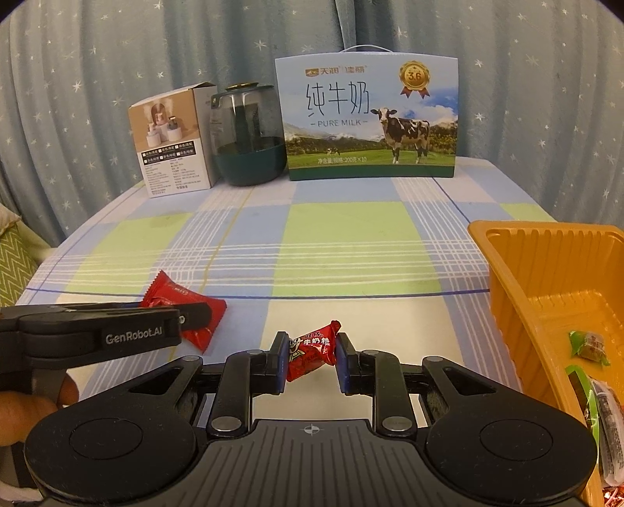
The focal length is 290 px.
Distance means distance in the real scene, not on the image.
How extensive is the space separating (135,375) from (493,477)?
0.24 metres

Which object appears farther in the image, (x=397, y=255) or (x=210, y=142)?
(x=210, y=142)

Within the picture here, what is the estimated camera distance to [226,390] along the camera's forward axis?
0.07 meters

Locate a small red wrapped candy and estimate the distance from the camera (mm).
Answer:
(312,347), 136 mm

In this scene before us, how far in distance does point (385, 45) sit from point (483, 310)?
1.864 ft

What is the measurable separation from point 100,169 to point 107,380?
78.8 centimetres

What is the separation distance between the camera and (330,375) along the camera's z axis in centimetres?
18.5

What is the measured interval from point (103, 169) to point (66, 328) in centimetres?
85.9

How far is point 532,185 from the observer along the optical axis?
0.58m

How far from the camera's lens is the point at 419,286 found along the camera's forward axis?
0.792 ft

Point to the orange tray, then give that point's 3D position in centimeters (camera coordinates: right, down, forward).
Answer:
(507, 273), at (12.0, 0.2, 15.0)

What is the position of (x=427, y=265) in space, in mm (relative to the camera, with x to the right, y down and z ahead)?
(109, -4, 261)

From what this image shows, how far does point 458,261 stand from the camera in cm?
26.1

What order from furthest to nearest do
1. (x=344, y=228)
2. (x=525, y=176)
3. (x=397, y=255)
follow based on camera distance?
1. (x=525, y=176)
2. (x=344, y=228)
3. (x=397, y=255)

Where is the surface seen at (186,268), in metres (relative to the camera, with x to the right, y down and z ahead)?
(-0.133, -0.002, 0.293)

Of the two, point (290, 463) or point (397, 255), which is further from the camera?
point (397, 255)

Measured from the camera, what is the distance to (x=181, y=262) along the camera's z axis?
302 mm

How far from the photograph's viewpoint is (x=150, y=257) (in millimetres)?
319

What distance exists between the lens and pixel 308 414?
164mm
